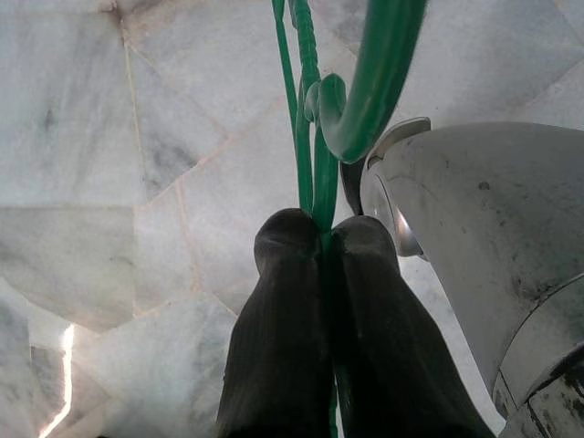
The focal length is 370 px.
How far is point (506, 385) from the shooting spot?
11.5 cm

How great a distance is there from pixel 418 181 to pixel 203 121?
1.652ft

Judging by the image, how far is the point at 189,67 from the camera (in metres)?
0.595

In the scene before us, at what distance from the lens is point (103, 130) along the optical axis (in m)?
0.634

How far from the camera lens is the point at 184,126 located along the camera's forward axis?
2.030ft

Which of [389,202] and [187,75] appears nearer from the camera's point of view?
[389,202]

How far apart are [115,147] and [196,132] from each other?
14.9cm

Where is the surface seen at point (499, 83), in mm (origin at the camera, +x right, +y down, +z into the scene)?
(317, -212, 563)

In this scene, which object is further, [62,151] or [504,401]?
[62,151]

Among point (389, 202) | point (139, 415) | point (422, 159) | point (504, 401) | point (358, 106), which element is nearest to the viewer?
point (358, 106)

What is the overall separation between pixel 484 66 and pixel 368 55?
1.969 ft

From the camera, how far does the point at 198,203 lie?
0.650 meters

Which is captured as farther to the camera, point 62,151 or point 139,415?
point 139,415

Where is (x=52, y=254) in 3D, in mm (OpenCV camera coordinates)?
(-463, 63, 710)

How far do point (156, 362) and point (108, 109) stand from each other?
50.1 cm

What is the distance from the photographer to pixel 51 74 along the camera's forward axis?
24.36 inches

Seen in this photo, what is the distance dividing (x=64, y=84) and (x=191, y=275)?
0.392 metres

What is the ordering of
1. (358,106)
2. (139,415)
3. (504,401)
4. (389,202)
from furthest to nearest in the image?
(139,415)
(389,202)
(504,401)
(358,106)

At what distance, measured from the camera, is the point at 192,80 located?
1.967 ft

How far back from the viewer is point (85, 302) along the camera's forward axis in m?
0.735

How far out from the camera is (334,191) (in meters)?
0.098

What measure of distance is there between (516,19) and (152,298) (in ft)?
2.515

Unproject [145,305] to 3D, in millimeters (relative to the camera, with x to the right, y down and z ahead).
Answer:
(-286, 163, 720)
